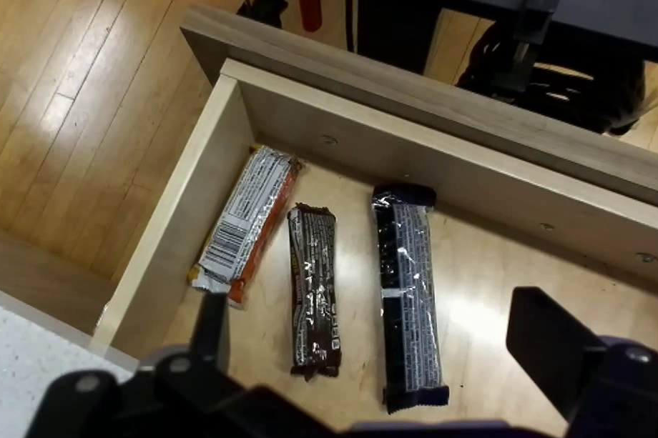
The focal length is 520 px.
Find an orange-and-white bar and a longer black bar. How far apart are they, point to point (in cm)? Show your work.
Orange-and-white bar: pixel (247, 221), depth ≈ 38.7 cm
Longer black bar: pixel (412, 300), depth ≈ 36.7 cm
Gap across the image ≈ 13.0 cm
Depth gap = 38.7 − 36.7 = 2.0 cm
Distance = √(gap across the image² + depth gap²) = √(13.0² + 2.0²) = 13.2 cm
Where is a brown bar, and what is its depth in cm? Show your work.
Location: (315, 294)
Edge pixels: (312, 206), (316, 374)
Apparent size = √((316 − 312)² + (374 − 206)²) = 168 px
True size ≈ 12.2 cm
Depth = focal length × true size / apparent size = 520 × 12.2 / 168 = 37.8 cm
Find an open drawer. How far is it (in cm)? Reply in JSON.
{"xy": [495, 242], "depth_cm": 38.6}
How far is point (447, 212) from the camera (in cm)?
39.5
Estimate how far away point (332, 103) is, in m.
0.327
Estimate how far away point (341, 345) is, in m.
0.389
